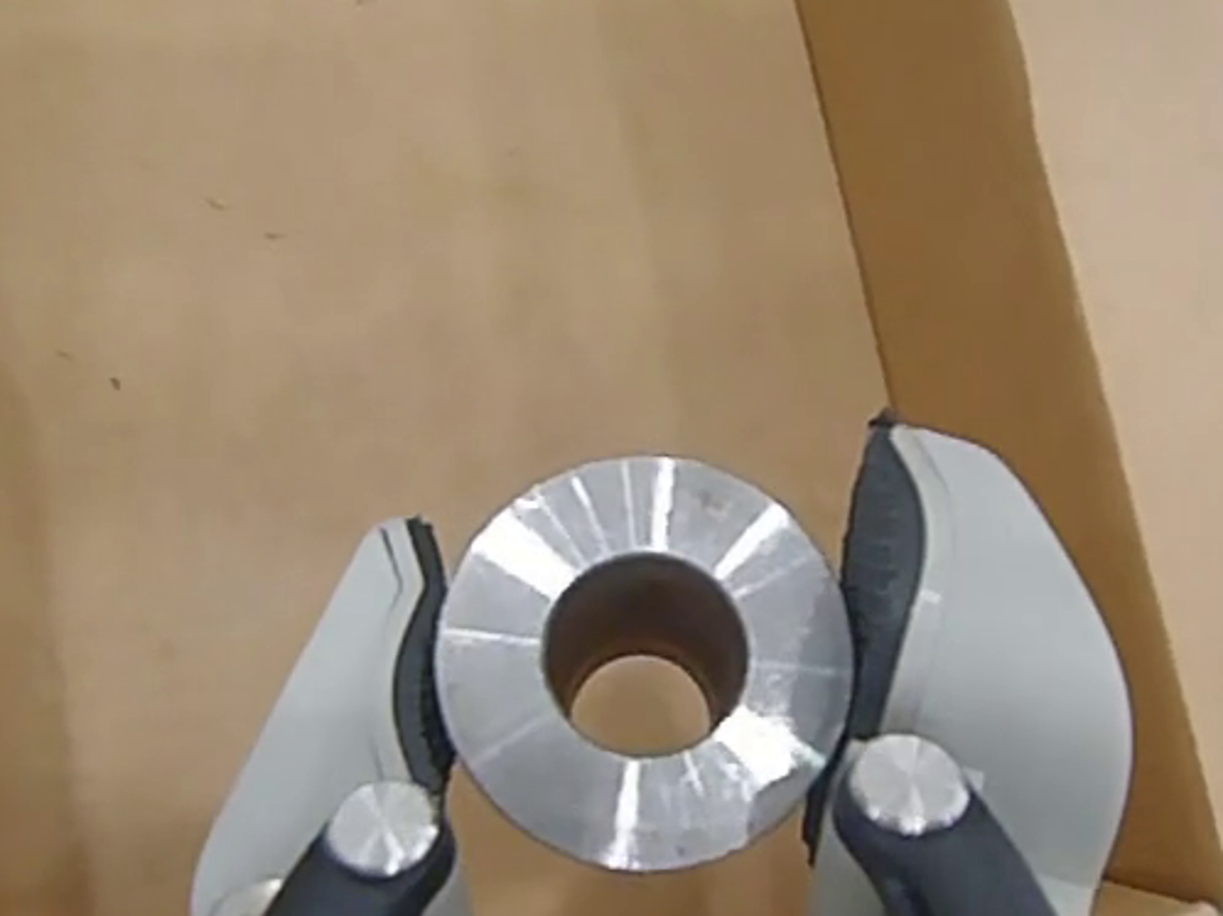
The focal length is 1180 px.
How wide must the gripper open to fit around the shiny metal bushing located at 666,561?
Looks like 3.9 cm.
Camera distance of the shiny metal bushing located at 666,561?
11.6 cm.
